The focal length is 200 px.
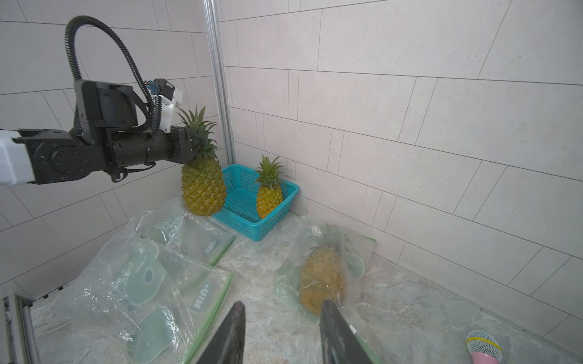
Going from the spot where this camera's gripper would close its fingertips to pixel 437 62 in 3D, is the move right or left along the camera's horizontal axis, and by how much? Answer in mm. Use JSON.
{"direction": "right", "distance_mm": 296}

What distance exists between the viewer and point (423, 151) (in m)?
0.47

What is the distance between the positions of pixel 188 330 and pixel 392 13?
76.1 centimetres

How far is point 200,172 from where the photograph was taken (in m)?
0.45

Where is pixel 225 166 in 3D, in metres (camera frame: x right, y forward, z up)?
(-0.256, 0.913, 0.109)

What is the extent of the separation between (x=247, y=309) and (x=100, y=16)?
76.0 cm

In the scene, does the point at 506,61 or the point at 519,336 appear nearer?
the point at 506,61

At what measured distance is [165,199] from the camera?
77.3 centimetres

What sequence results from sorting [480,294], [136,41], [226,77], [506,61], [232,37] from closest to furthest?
1. [506,61]
2. [480,294]
3. [136,41]
4. [232,37]
5. [226,77]

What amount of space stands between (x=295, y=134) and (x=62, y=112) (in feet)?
1.98

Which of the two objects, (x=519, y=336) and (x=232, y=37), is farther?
(x=232, y=37)

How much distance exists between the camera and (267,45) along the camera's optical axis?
0.59 m

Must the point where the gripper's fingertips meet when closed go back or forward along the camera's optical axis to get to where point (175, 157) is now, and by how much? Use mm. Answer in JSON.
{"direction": "forward", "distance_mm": 316}

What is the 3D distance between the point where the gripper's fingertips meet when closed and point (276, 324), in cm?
44.7

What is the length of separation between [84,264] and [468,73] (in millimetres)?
1087

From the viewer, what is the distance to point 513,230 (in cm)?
42.8

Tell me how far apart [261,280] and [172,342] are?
0.23 meters

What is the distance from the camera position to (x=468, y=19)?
34.8 centimetres

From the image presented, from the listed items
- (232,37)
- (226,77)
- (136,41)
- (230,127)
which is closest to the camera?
(136,41)

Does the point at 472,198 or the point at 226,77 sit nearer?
the point at 472,198

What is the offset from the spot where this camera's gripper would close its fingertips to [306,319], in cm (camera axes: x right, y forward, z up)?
(5.7, 38.8, -22.8)

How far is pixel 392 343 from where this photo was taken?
1.451 feet

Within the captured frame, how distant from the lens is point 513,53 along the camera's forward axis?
0.34 metres

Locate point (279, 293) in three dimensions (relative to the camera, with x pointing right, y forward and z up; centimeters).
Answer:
(-0.7, 50.2, -22.9)

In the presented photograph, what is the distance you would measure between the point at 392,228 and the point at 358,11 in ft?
1.65

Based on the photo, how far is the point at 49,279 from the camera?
59.3 centimetres

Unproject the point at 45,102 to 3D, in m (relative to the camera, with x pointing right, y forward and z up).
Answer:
(-0.556, 0.479, 0.200)
